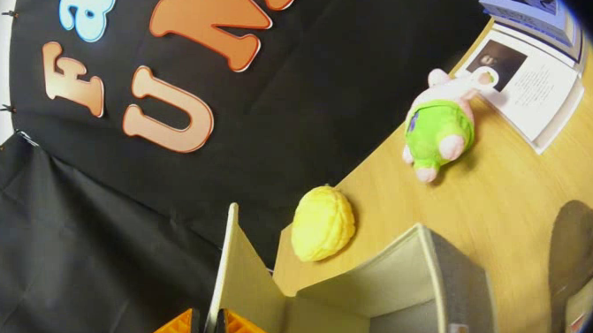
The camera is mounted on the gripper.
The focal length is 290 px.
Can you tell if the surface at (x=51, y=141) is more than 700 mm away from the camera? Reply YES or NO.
YES
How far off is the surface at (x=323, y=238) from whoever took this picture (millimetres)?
Approximately 571 mm
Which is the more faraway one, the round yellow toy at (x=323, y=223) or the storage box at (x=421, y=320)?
The round yellow toy
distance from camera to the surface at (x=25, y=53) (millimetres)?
Approximately 636 mm
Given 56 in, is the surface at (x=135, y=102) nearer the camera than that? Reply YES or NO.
YES
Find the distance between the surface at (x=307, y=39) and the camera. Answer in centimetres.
Approximately 63.5 cm
